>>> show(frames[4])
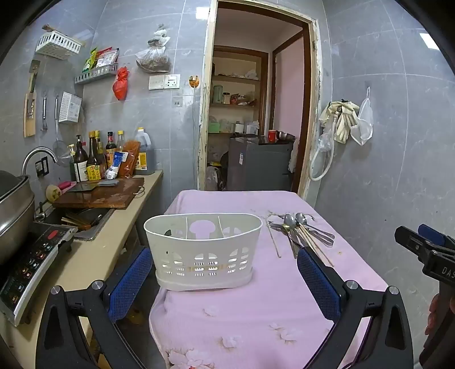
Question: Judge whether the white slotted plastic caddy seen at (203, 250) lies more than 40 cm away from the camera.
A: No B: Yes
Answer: A

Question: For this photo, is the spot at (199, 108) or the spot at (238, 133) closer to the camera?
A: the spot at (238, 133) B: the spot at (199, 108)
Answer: B

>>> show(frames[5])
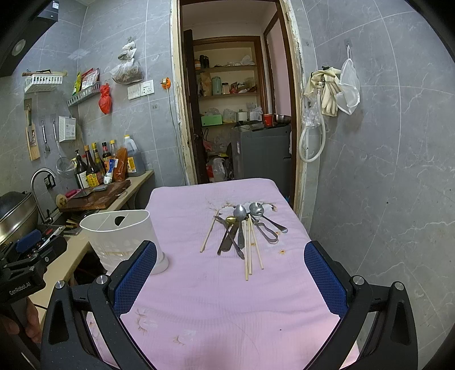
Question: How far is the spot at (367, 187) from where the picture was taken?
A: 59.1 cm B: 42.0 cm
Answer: A

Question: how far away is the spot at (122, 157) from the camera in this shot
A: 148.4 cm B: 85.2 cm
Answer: B

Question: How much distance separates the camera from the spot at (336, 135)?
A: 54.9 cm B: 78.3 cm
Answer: B

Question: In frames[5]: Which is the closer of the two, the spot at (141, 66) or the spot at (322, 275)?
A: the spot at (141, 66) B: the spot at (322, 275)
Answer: B

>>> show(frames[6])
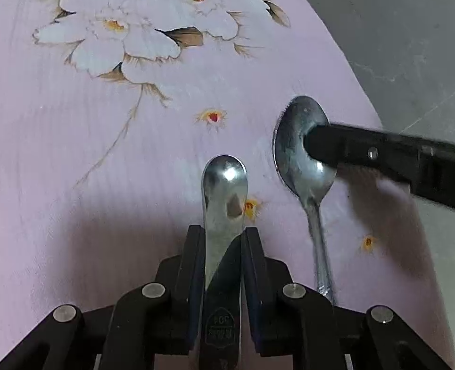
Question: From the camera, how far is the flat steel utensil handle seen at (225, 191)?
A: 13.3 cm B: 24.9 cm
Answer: A

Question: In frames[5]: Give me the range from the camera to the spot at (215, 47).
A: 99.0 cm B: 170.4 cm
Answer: B

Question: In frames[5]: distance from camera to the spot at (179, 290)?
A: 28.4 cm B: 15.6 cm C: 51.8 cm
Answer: A

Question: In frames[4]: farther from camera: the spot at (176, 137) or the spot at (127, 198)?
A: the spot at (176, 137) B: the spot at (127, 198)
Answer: A

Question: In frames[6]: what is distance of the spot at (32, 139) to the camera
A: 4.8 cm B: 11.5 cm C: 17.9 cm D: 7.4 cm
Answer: B

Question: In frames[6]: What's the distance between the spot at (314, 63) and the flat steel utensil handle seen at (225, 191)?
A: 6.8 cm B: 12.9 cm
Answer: B

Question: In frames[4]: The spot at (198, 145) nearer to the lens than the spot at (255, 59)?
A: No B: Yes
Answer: B

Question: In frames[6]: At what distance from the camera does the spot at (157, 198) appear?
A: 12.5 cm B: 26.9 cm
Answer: A

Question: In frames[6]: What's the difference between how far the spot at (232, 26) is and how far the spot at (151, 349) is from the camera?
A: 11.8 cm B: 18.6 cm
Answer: A

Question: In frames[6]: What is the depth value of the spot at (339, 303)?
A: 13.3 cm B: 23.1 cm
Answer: A

